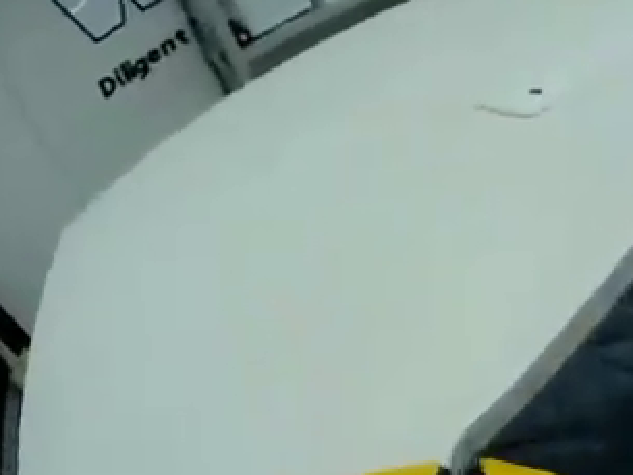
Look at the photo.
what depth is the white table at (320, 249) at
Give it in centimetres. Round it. roughly 25 centimetres
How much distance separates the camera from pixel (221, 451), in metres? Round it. roughly 0.17 metres
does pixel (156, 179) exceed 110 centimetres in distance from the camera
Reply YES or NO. NO
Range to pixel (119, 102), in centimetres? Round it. roughly 226 centimetres
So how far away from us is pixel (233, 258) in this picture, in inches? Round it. roughly 12 inches
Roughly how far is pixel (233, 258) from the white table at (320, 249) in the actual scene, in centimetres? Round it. roughly 7 centimetres
